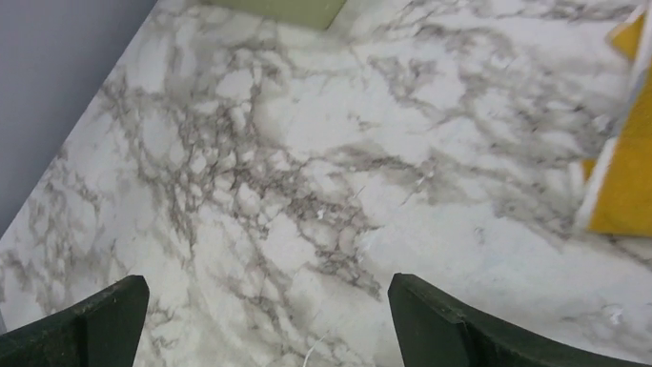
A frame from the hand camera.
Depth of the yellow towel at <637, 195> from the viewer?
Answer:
about 21.7 centimeters
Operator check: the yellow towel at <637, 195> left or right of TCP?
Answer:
right
